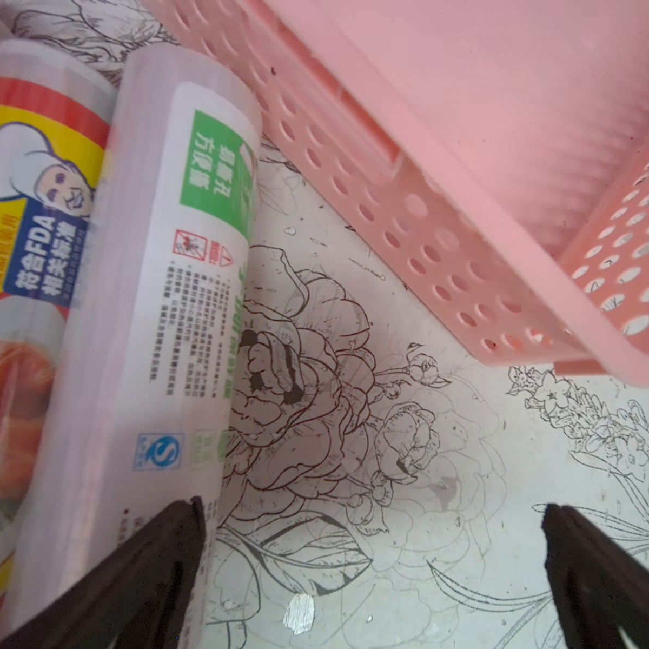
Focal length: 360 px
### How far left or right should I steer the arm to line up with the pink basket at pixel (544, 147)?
right 96 mm

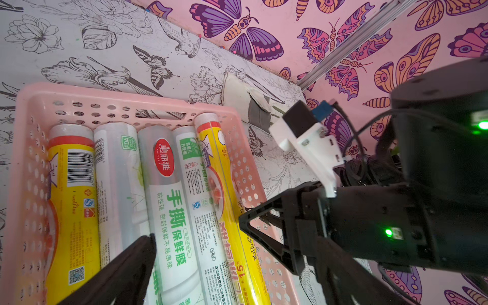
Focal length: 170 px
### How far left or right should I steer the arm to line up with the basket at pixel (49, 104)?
left 185 mm

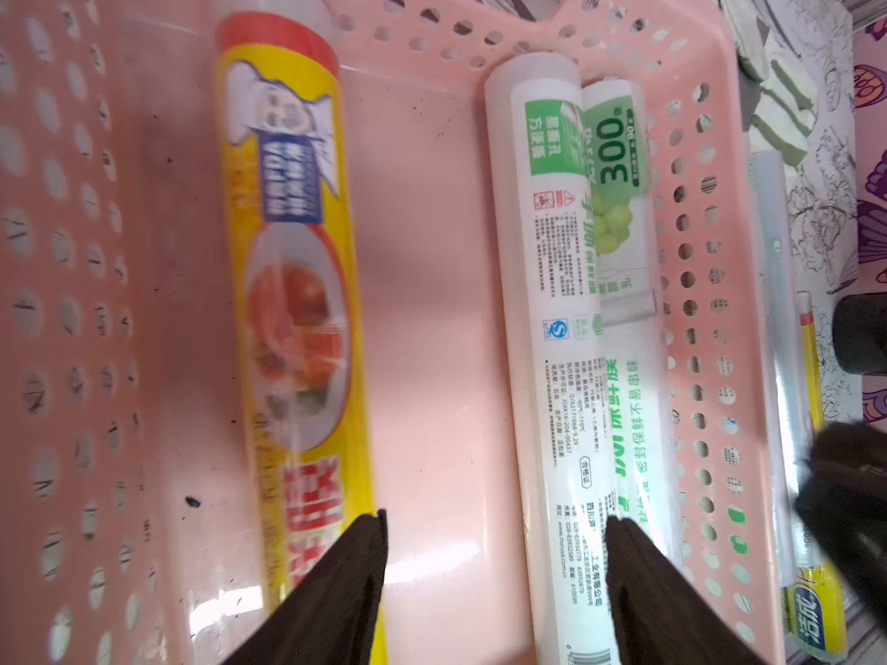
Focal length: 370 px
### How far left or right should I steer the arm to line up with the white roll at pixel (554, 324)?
right 25 mm

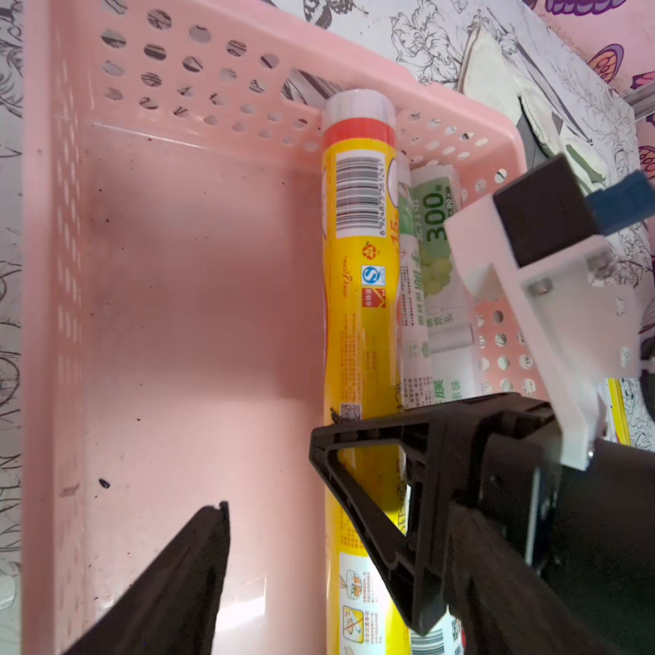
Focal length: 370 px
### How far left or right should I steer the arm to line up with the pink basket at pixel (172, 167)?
left 93 mm

